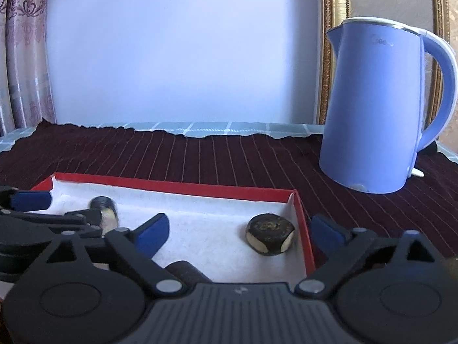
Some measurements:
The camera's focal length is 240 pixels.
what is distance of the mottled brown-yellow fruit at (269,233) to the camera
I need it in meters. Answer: Maybe 0.201 meters.
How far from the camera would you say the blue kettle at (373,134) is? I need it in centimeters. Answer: It's about 28.2 centimeters away.
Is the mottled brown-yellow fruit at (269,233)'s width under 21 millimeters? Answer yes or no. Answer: no
